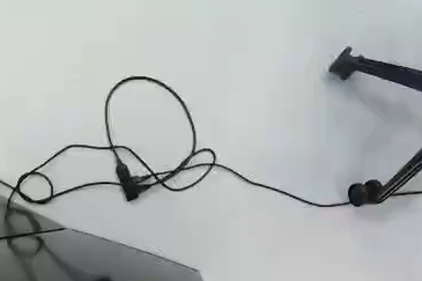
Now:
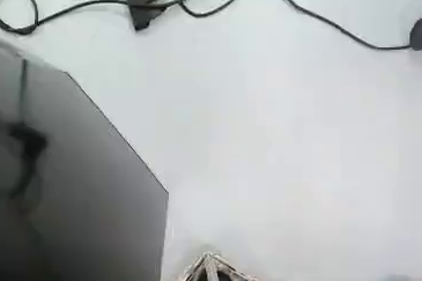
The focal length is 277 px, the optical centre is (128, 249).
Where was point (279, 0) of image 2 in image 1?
[236, 178]
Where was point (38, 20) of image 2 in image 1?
[53, 194]
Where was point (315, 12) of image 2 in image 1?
[266, 185]
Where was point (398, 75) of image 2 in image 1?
[346, 224]
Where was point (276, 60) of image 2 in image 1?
[242, 218]
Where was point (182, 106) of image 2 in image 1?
[169, 253]
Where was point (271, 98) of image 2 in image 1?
[243, 245]
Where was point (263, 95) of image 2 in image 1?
[235, 243]
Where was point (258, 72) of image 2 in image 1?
[228, 226]
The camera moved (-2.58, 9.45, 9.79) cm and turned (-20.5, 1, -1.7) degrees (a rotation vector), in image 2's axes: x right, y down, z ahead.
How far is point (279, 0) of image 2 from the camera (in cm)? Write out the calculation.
In image 1: (236, 178)
Lens distortion: too large to triangulate
Depth ≈ 65.4 cm
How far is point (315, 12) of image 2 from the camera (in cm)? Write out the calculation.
In image 1: (266, 185)
Lens distortion: too large to triangulate
Depth ≈ 65.2 cm
